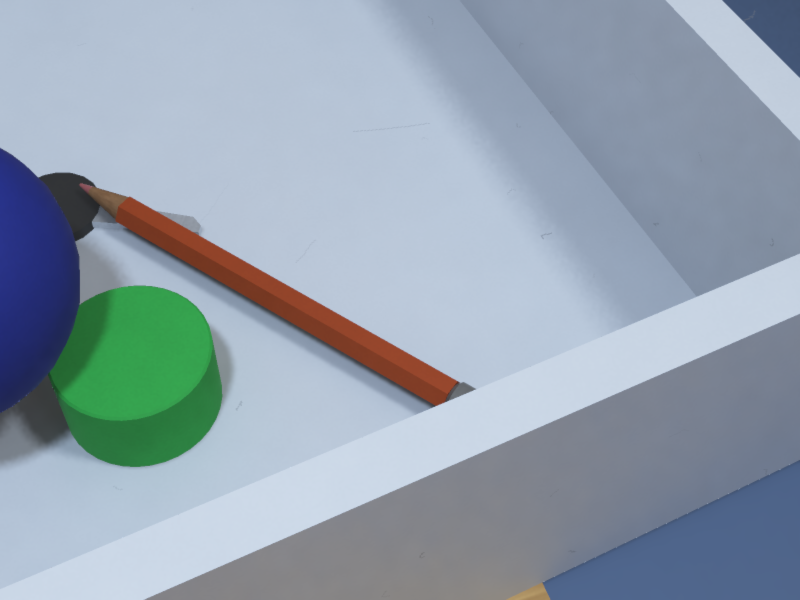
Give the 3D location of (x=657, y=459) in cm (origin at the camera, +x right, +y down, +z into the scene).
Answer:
(5.4, 3.4, 26.0)

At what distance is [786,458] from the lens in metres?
0.30

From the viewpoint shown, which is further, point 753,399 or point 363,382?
point 363,382

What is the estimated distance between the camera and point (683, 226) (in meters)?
0.32

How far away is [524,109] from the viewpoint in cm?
37.3

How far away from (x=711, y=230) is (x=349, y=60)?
0.438ft

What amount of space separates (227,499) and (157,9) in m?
0.23

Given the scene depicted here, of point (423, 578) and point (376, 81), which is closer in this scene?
point (423, 578)

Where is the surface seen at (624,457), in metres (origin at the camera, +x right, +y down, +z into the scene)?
(0.046, 0.032, 0.251)

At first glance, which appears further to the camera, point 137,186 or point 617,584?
point 137,186

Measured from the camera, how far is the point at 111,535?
287 mm

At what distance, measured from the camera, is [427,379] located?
301 millimetres

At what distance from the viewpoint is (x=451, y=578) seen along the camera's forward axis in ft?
0.84

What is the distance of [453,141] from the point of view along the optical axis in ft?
1.20

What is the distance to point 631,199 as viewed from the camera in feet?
1.13

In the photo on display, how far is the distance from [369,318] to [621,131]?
86 mm

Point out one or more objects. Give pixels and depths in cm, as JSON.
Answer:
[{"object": "pencil", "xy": [281, 299], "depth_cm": 31.6}]

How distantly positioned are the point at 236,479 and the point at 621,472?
9.5 centimetres
